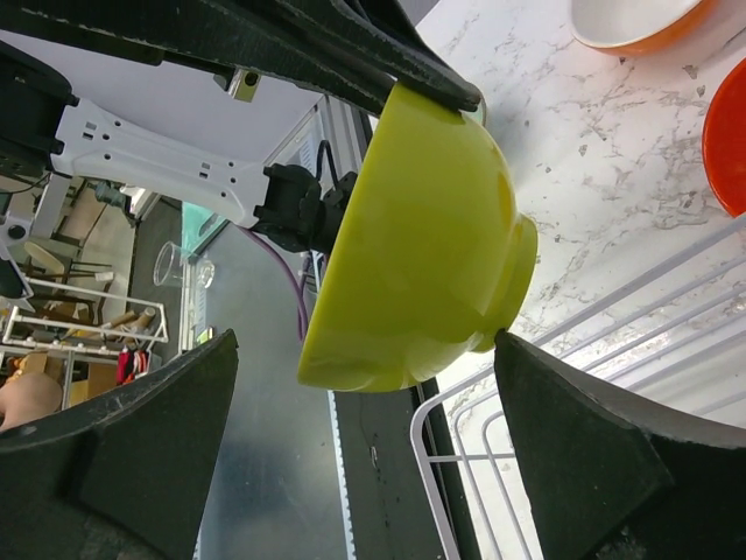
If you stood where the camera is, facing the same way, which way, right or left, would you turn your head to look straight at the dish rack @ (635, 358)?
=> right
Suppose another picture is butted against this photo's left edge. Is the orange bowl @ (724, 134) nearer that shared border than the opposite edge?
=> no
